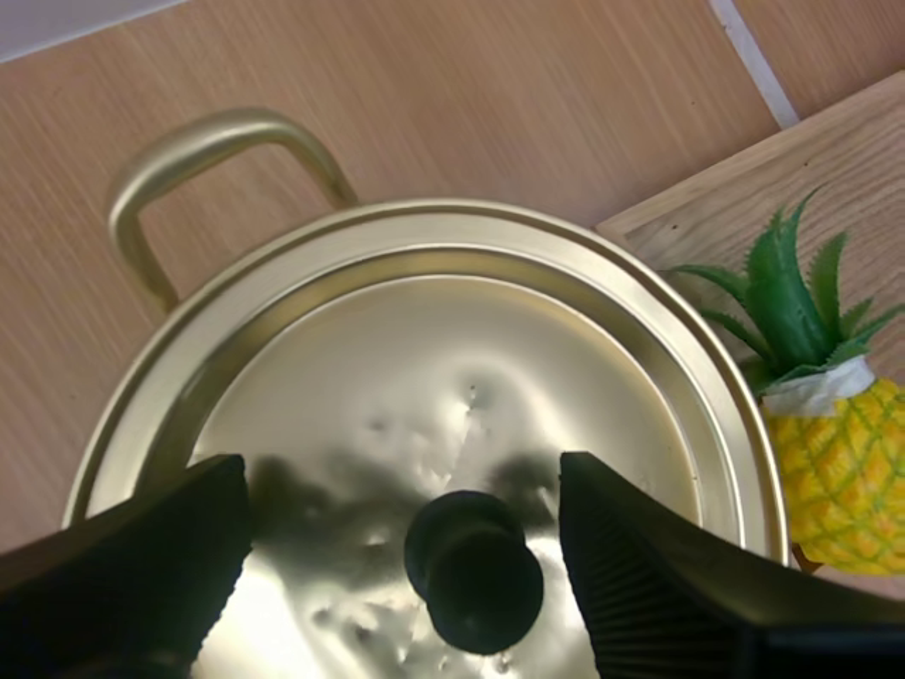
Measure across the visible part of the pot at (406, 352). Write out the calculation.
Real span ≈ 15.2 cm
Edge pixels: (115, 393), (750, 395)
Span in pixels = √((750 - 115)² + (395 - 393)²) = 635 px
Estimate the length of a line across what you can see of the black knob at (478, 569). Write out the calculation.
Real span ≈ 2.2 cm
Edge pixels: (422, 598), (526, 546)
Span in pixels = √((526 - 422)² + (598 - 546)²) = 116 px
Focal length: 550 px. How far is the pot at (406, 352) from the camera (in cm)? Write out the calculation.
Depth = focal length × real span / span in pixels = 550 × 15.2 / 635 = 13.2 cm
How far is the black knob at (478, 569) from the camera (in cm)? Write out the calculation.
Depth = focal length × real span / span in pixels = 550 × 2.2 / 116 = 10.4 cm
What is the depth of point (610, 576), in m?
0.087
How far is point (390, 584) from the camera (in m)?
0.118
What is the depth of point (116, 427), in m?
0.117
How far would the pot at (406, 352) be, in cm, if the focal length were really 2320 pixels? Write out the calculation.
Depth = focal length × real span / span in pixels = 2320 × 15.2 / 635 = 55.5 cm
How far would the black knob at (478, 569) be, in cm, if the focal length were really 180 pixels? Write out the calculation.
Depth = focal length × real span / span in pixels = 180 × 2.2 / 116 = 3.4 cm
